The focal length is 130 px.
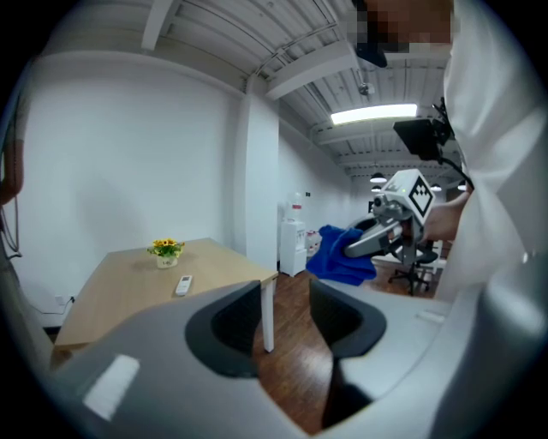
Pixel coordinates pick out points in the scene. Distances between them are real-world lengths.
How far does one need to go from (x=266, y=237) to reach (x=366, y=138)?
11.159ft

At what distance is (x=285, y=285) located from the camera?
168.3 centimetres

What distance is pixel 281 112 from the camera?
71.41 inches

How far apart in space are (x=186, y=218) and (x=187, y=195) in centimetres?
23.2

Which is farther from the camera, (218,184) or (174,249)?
(218,184)

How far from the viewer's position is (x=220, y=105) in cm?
119.2

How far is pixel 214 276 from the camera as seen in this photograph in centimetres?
60.3

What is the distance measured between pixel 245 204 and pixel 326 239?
1246mm

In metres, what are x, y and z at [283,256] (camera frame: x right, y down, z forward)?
(0.121, 0.602, 1.957)

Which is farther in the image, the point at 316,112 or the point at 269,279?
the point at 316,112

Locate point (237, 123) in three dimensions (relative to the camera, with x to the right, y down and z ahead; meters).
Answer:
(-0.494, -1.223, 1.400)

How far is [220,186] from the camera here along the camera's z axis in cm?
138.5

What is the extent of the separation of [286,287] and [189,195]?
1.616m

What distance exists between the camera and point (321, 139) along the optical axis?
2589 mm

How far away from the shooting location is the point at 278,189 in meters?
2.074

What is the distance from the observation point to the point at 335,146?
325.7 centimetres

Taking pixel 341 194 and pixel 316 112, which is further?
pixel 341 194
